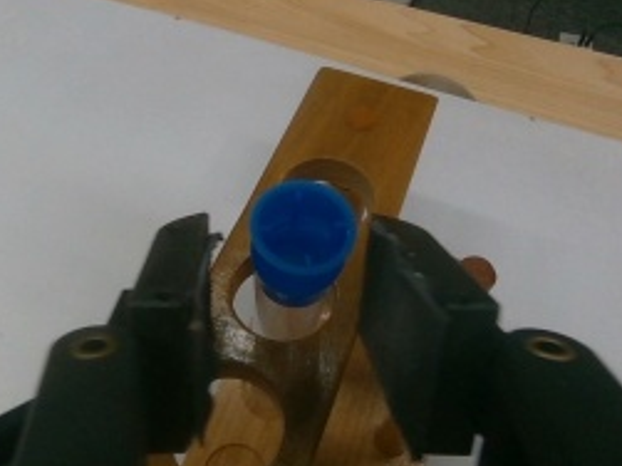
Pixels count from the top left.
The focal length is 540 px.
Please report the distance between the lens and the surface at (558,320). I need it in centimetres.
About 21.8 cm

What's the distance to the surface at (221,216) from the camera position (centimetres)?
About 23.1 cm

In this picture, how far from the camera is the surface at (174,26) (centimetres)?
About 30.4 cm

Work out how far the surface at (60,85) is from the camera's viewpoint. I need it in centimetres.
About 27.0 cm

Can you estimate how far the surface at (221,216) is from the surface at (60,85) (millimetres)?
About 124 mm

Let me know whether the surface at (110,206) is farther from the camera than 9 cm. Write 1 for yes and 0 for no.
1

